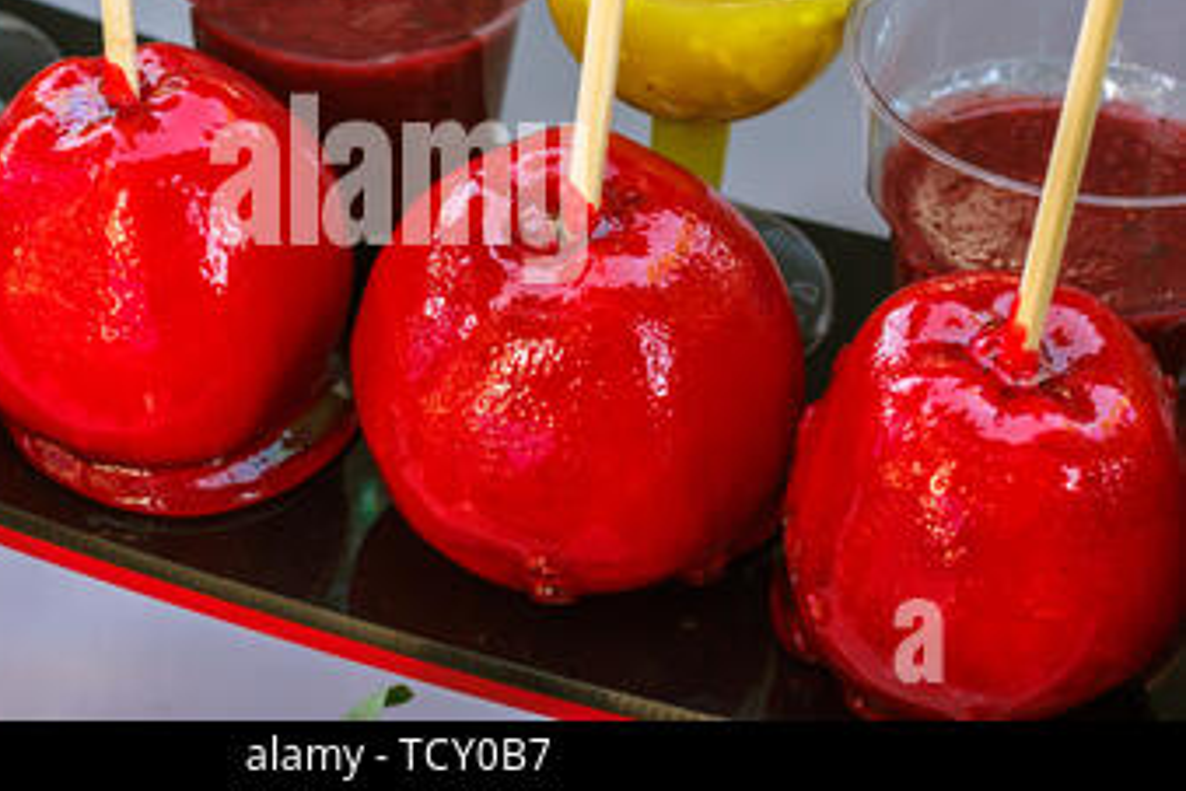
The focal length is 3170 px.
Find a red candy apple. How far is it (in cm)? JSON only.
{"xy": [579, 379], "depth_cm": 52.7}
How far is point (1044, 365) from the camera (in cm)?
51.4
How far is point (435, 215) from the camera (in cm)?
54.6
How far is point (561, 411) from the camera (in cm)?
52.8
